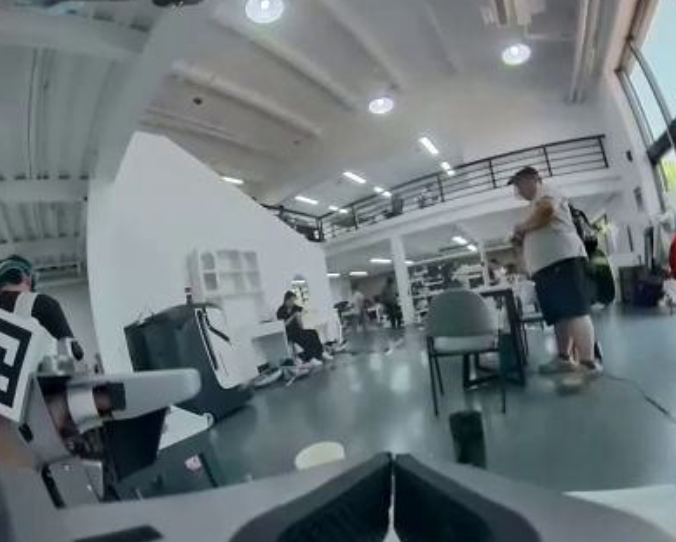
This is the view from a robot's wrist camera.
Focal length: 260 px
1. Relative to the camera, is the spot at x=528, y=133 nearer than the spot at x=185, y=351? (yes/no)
no
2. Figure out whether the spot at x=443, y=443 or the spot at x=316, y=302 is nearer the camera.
That would be the spot at x=443, y=443.
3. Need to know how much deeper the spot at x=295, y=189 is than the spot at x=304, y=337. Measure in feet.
Something like 17.0 feet.
